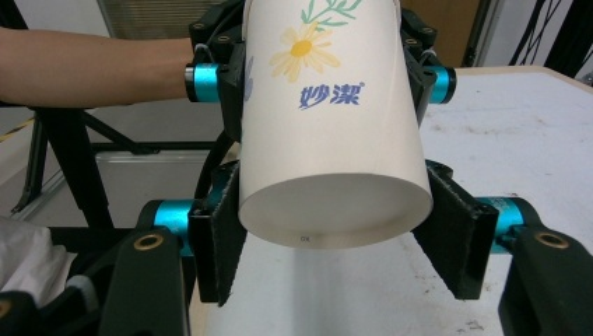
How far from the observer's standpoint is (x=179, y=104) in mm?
1928

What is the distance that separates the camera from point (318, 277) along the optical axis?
0.212 m

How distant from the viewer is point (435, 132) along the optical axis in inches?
14.51

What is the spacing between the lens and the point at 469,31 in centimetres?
178.5

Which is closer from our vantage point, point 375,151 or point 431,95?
point 375,151

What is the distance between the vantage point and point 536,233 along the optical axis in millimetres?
65

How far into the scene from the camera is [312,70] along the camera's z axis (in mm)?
69

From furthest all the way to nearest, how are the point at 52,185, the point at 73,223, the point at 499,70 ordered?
the point at 52,185, the point at 73,223, the point at 499,70

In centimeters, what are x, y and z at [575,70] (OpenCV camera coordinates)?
(106.9, -37.1, 115.7)

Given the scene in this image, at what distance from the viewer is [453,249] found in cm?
7.6

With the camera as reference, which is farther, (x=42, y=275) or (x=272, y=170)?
(x=42, y=275)

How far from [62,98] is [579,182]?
519 millimetres

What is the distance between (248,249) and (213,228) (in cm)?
17.3

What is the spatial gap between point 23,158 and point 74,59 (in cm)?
163.3

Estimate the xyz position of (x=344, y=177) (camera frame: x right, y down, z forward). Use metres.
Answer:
(0.010, 0.002, 0.063)

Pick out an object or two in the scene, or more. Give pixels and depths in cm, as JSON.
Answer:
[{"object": "cup", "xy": [329, 126], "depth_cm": 6.5}]

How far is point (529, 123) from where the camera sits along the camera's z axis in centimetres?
37.8

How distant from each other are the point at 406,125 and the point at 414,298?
0.165 meters
